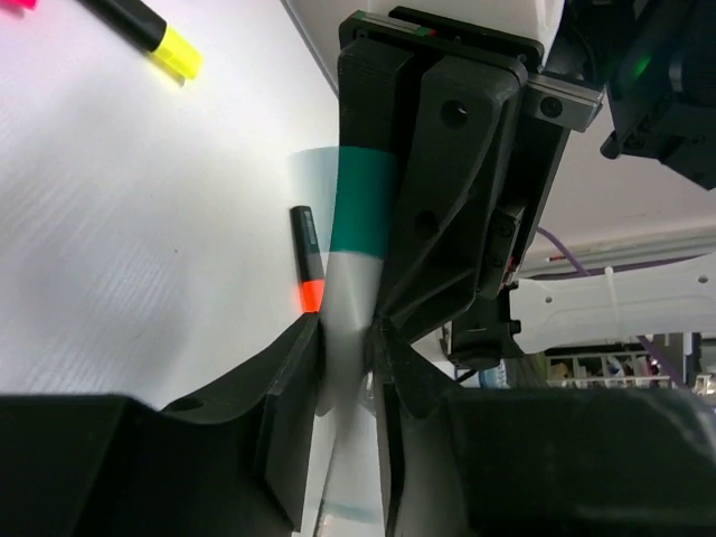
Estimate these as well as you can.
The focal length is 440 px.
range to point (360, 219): 13.7 cm
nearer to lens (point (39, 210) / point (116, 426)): point (116, 426)
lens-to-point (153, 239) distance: 28.5 cm
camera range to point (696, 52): 16.3 cm
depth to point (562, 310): 41.2 cm
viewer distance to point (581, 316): 40.4 cm
